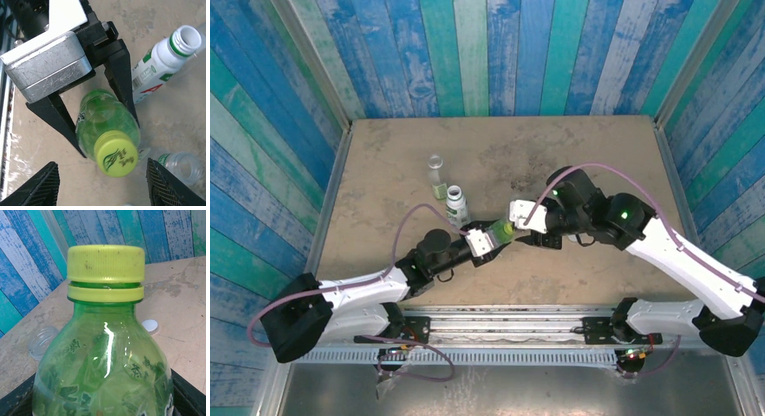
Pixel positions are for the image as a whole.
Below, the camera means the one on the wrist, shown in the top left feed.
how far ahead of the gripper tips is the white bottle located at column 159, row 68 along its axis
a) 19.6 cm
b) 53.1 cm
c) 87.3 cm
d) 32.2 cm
a)
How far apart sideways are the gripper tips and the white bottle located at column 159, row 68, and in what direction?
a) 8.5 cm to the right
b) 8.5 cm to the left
a)
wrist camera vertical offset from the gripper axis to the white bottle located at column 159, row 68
0.2 cm up
